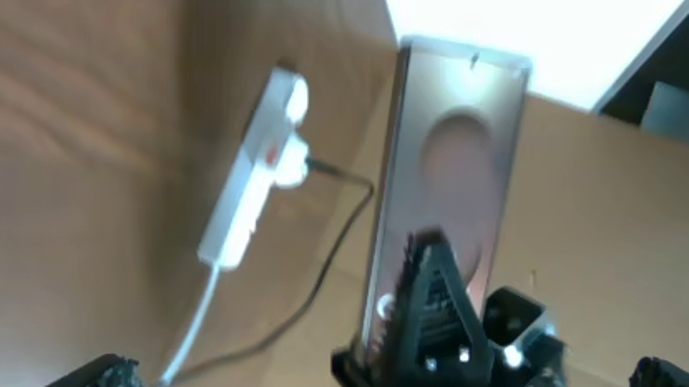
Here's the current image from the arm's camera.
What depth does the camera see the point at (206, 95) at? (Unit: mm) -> about 463 millimetres
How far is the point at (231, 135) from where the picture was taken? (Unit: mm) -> about 530 millimetres
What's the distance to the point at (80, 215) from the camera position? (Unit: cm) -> about 37.1 centimetres
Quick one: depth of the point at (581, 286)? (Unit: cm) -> about 83.5 centimetres
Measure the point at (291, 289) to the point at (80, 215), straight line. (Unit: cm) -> about 58.3 centimetres
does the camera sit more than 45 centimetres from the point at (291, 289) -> yes
